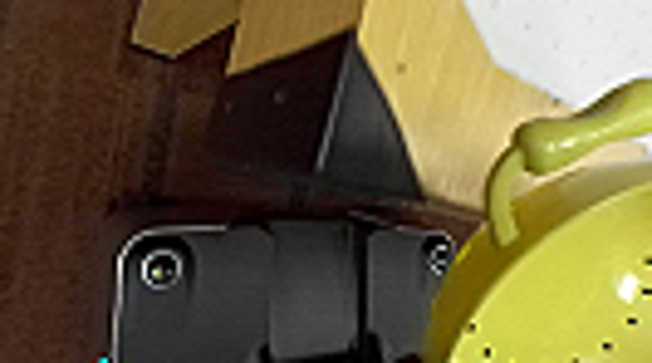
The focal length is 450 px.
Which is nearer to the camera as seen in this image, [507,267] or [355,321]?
[507,267]

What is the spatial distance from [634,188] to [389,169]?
4.31 inches

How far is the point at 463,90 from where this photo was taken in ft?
0.81

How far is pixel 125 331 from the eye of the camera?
0.63m

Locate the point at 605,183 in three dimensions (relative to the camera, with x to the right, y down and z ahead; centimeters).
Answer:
(8.3, 0.1, 12.9)

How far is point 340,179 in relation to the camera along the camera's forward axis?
20.0 cm

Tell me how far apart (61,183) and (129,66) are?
0.25m

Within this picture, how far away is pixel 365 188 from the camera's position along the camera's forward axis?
0.21m

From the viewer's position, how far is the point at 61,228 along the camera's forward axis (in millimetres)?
834

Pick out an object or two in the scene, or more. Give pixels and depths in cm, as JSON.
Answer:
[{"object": "yellow-green bowl", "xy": [620, 282], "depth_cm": 17.0}]

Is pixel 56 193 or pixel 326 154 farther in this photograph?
pixel 56 193

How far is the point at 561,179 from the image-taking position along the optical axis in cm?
14.5

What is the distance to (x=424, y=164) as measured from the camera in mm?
233

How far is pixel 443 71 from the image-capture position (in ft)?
0.77

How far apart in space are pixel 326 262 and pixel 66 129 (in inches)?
20.84

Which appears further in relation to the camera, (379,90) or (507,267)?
(379,90)

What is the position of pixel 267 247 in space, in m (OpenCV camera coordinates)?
(-0.095, 0.108, 0.729)

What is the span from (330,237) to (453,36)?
2.060 ft
